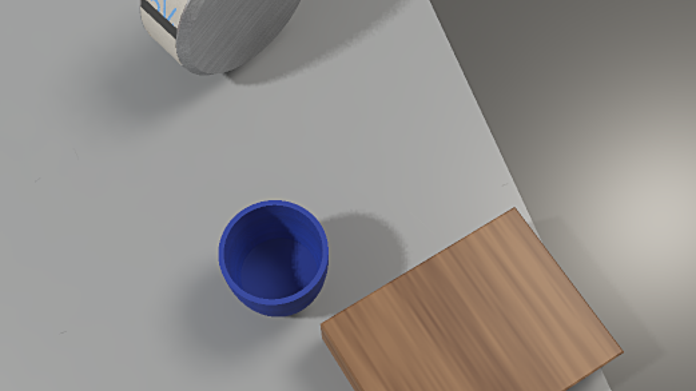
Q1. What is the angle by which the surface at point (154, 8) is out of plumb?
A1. 25 degrees

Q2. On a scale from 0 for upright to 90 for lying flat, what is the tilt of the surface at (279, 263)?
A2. 90 degrees

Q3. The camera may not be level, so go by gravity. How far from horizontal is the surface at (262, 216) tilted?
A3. 88 degrees

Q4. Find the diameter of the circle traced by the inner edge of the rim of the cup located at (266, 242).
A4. 0.042 m

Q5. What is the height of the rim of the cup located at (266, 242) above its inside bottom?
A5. 0.034 m

